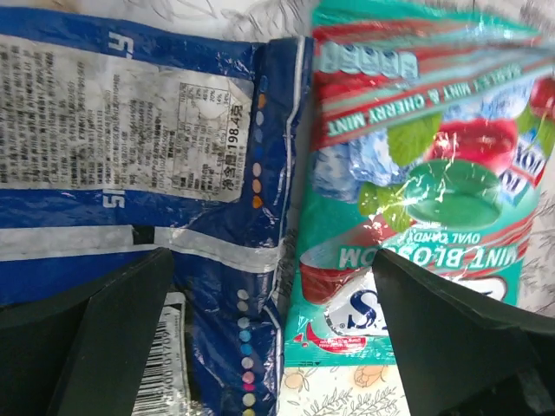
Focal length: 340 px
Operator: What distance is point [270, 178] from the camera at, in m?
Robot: 0.133 metres.
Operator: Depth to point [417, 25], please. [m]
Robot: 0.138 metres.
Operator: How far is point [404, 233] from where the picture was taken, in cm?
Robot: 14.8 centimetres.
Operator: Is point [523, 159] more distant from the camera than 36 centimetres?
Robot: No.
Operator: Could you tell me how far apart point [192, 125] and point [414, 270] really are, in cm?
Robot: 9.7 centimetres.
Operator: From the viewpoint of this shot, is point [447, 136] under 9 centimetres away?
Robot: No.
